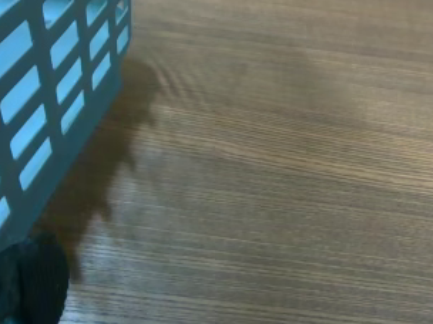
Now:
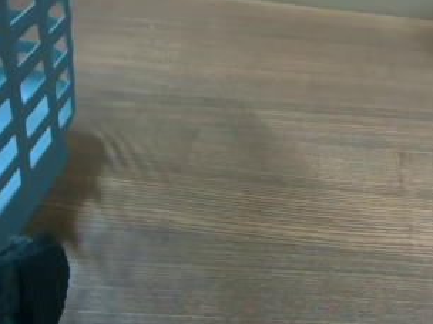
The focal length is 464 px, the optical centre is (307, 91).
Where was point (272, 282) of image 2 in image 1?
[318, 215]
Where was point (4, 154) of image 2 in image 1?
[70, 75]
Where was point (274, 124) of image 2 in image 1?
[322, 63]
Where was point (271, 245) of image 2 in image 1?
[318, 180]
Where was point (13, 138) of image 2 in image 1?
[78, 61]
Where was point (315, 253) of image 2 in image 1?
[360, 191]
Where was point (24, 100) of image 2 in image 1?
[88, 23]
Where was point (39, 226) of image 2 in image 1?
[98, 146]
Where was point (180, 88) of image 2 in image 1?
[229, 23]
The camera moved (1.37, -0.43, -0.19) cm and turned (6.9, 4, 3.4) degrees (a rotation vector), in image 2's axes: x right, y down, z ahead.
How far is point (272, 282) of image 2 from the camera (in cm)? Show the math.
Same point in image 1: (318, 215)
Lens distortion: small
Corrected for the turn = (318, 215) rotated by (-6.9, -4, -3.4) degrees = (295, 277)
Parallax in x = 295 - 272 = 23 px
Pixels from centre = 295 - 307 = -12 px
Depth = (focal length * move right - pixels from centre * move ahead) / parallax = (464 * 1.37 - (-12) * (-0.19)) / 23 = (635.68 - 2.28) / 23 = 633.4 / 23 = 27.5 cm
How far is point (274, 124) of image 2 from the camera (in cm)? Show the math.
Same point in image 1: (322, 63)
Lens distortion: small
Corrected for the turn = (322, 63) rotated by (-6.9, -4, -3.4) degrees = (290, 119)
Parallax in x = 290 - 274 = 16 px
Pixels from centre = 290 - 307 = -17 px
Depth = (focal length * move right - pixels from centre * move ahead) / parallax = (464 * 1.37 - (-17) * (-0.19)) / 16 = (635.68 - 3.23) / 16 = 632.45 / 16 = 39.5 cm
